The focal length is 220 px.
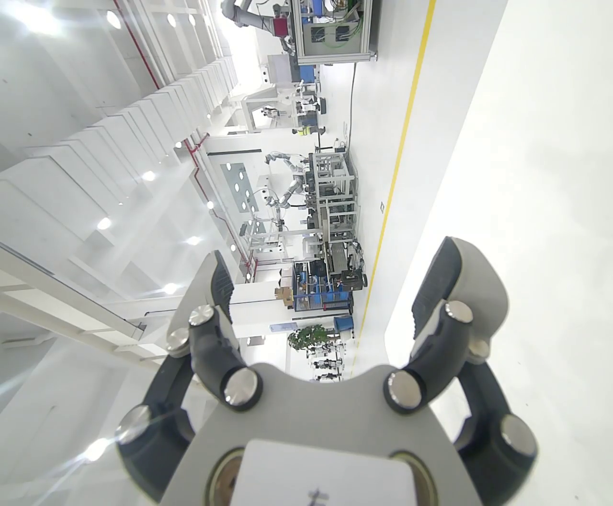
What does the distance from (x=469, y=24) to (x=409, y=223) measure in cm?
139.6

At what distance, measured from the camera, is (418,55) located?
163.1 cm

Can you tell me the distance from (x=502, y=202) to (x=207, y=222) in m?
6.886

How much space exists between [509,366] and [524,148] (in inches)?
10.04

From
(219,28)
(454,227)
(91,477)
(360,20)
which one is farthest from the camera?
(219,28)

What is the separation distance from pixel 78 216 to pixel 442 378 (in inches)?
178.83

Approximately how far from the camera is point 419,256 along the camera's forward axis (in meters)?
0.476

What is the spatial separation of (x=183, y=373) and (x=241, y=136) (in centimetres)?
701.9

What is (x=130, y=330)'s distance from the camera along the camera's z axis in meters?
4.310

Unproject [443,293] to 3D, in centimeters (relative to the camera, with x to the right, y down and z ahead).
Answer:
(4.9, 2.3, 8.7)

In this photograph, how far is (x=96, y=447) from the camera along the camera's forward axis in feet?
12.833

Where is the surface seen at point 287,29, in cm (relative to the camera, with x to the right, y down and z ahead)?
(-44.0, -239.9, 247.5)

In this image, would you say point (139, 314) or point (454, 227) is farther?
point (139, 314)

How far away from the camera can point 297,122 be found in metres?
6.219

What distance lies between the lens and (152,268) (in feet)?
15.562

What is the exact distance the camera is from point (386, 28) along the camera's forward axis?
213.8cm

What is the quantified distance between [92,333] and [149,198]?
2.754m

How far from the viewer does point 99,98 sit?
3.684 meters

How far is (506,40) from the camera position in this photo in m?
0.230

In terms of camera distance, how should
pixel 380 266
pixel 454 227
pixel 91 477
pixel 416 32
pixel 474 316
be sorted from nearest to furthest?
pixel 474 316
pixel 454 227
pixel 416 32
pixel 380 266
pixel 91 477

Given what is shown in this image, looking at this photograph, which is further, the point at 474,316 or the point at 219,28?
the point at 219,28

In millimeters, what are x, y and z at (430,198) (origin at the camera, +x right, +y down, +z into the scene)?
(837, -308, 1689)

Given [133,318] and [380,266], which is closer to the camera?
[380,266]
